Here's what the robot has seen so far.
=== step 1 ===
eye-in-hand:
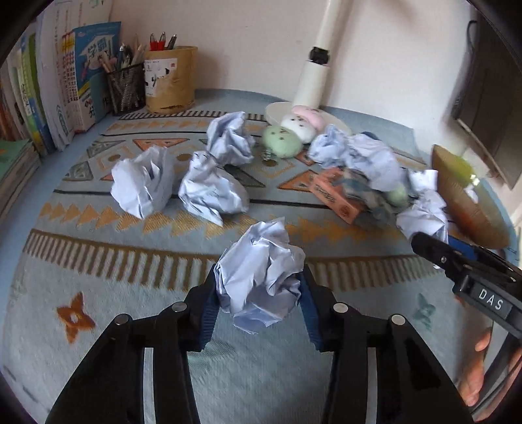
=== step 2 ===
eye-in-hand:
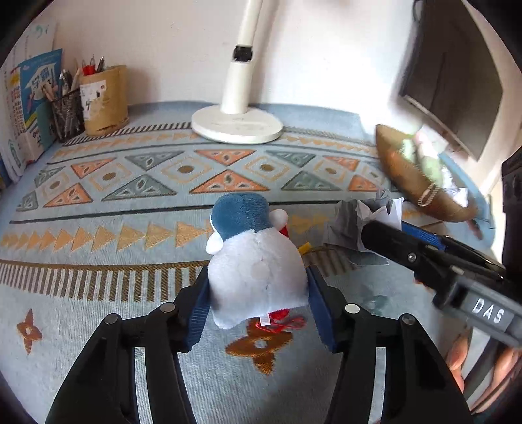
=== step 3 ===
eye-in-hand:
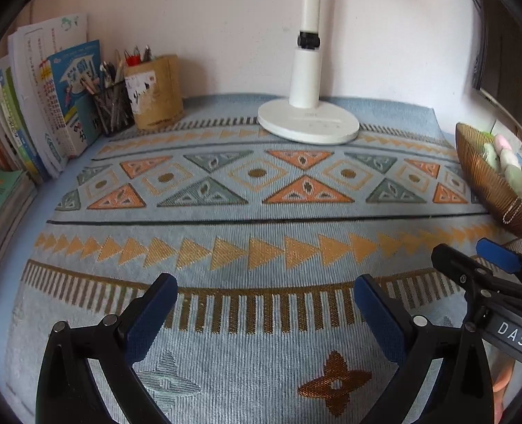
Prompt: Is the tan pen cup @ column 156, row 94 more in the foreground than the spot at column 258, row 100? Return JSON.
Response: {"estimate": true}

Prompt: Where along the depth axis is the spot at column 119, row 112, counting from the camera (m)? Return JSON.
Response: {"estimate_m": 0.30}

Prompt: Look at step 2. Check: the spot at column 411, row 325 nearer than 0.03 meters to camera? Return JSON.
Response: {"estimate": false}

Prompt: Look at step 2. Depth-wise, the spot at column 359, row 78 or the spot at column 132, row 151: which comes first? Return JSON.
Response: {"estimate": "spot at column 132, row 151"}

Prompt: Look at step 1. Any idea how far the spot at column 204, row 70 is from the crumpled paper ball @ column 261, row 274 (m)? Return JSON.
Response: {"estimate_m": 0.41}

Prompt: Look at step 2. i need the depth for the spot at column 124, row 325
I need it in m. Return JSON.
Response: {"estimate_m": 0.06}

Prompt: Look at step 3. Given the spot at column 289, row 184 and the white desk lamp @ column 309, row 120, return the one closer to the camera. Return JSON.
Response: {"estimate": "spot at column 289, row 184"}

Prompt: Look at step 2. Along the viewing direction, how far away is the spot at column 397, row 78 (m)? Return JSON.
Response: {"estimate_m": 0.37}

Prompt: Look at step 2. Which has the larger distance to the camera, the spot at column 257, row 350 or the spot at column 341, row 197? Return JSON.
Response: {"estimate": "spot at column 341, row 197"}

